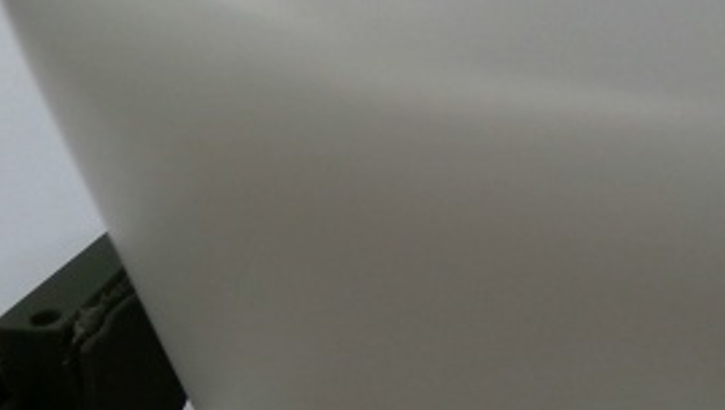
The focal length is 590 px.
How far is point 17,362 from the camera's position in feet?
0.210

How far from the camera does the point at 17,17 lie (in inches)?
10.33

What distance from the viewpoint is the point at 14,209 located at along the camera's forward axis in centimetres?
18.7

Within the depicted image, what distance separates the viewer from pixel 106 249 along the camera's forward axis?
0.255 ft

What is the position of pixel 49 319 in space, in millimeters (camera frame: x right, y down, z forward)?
(-34, 13, 67)

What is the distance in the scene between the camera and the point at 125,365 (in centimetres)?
7.0

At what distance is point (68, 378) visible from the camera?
0.210 ft

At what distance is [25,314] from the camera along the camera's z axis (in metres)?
0.066

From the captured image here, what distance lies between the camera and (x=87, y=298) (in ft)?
0.224

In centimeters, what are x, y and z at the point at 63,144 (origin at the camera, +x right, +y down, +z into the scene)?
(-10.2, -2.1, 20.9)

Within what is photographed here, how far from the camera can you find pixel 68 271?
73mm
